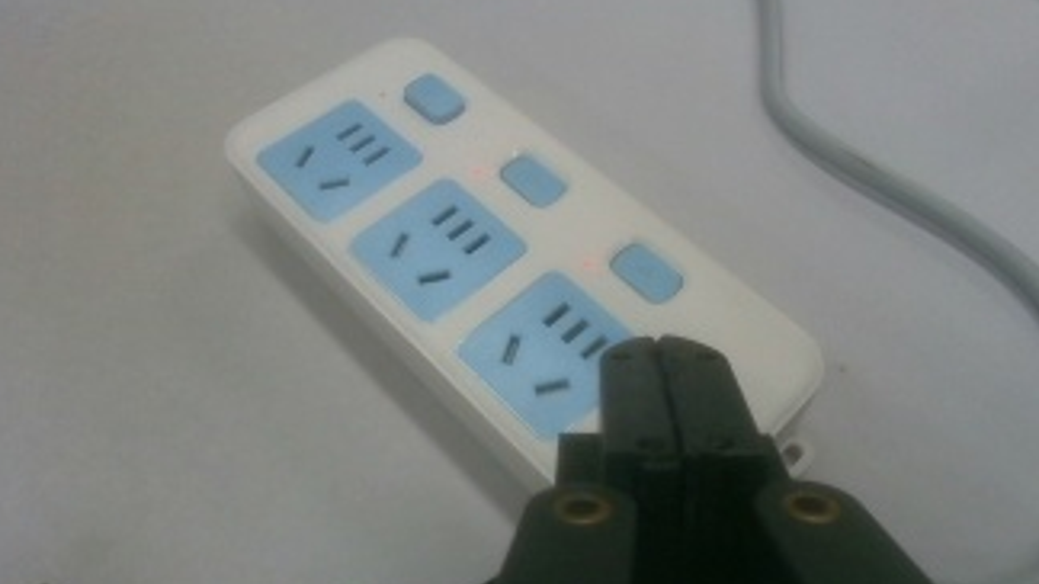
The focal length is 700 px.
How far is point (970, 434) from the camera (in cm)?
19.1
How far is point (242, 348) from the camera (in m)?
0.193
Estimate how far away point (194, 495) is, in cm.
17.3
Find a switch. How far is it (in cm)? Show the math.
Position in the image: (646, 274)
Edges: (622, 251), (673, 295)
Span in the image = √((673 − 622)² + (295 − 251)²) = 67 px
True span ≈ 1.7 cm
Depth = focal length × true span / span in the image = 700 × 1.7 / 67 = 17.8 cm
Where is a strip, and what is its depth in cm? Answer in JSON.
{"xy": [402, 232], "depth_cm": 17.8}
